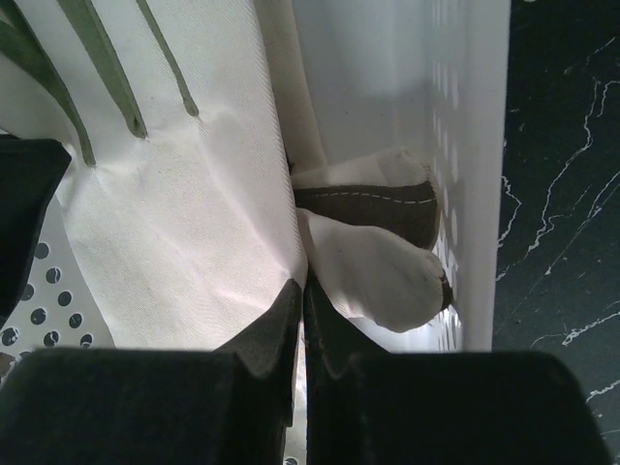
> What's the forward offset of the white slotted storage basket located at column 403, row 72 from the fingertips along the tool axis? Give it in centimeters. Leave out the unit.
5
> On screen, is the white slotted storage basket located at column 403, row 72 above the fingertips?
Yes.
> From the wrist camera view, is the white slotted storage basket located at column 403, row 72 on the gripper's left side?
No.
